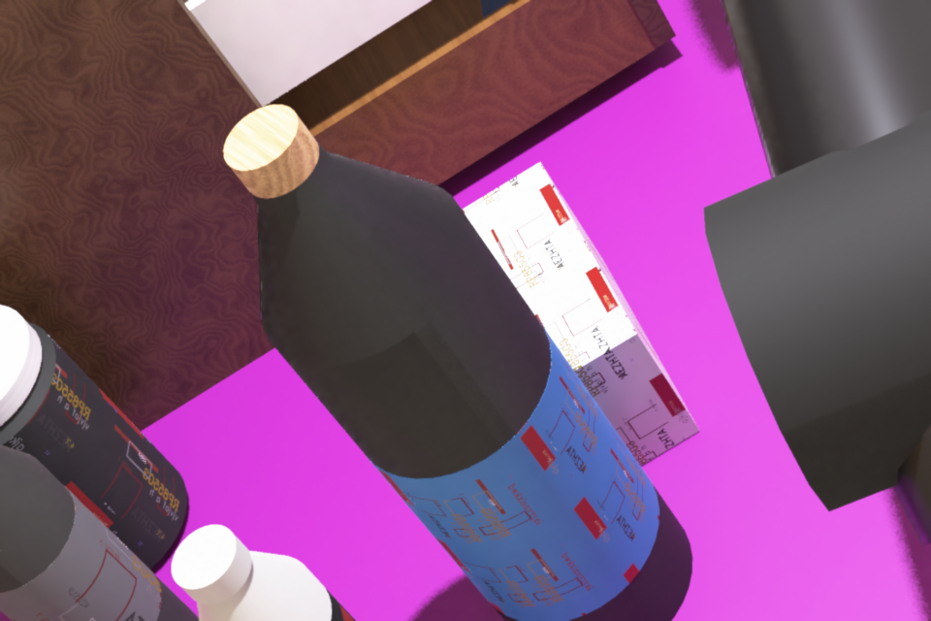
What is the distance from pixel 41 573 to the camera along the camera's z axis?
1026mm

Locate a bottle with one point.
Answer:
[452, 384]

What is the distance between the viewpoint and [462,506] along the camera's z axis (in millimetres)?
917

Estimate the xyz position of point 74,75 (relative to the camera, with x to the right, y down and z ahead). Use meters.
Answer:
(-0.181, -0.109, 1.074)

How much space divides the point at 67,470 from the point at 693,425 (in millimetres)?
296

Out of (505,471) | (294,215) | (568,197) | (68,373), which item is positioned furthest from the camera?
(568,197)

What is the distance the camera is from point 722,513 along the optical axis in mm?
1028

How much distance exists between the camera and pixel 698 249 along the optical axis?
1130 mm

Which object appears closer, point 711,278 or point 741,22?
point 741,22

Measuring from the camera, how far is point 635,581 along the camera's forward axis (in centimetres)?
97.9

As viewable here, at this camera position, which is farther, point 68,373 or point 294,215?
point 68,373

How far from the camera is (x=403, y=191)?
33.58 inches

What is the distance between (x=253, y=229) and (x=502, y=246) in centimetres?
15.3

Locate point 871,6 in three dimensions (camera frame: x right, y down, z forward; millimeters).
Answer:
(132, -99, 754)

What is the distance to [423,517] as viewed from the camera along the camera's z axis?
0.941 meters

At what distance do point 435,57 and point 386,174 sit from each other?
12.60 inches

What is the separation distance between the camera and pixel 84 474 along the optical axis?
1.105m

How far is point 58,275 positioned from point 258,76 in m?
0.139
